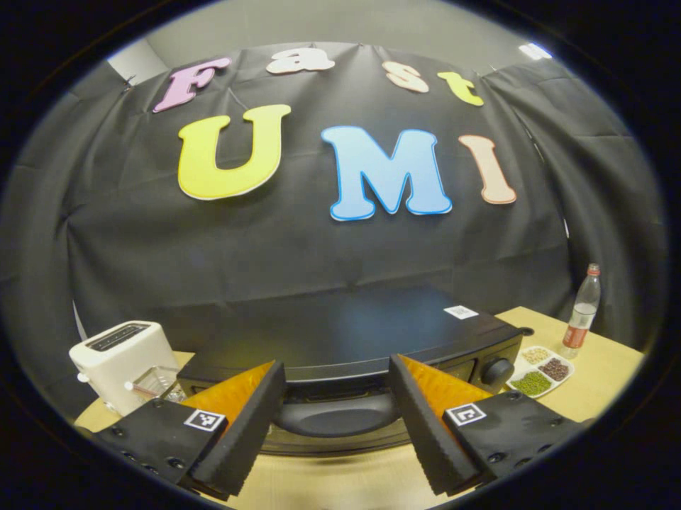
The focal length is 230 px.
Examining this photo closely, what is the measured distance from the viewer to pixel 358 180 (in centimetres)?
57.7

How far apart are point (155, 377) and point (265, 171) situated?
1.924 feet

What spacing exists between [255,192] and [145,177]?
381 millimetres

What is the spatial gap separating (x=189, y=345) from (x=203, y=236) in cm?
35.4

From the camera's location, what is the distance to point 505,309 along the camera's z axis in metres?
0.61

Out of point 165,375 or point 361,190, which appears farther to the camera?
point 361,190

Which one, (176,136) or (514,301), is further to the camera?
(514,301)

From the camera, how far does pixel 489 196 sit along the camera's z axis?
62.6cm

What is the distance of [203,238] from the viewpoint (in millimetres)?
500

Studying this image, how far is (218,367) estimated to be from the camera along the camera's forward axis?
164 mm

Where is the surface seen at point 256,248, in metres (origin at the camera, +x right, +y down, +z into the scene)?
(-0.206, -0.018, 0.531)

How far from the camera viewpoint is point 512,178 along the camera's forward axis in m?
0.65

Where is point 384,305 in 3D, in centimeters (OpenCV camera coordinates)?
(6.5, 8.4, 32.1)

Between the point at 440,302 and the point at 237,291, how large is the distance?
463mm

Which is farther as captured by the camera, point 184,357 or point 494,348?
point 184,357

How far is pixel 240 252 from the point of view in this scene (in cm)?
52.3

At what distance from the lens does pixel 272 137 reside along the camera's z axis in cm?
52.9
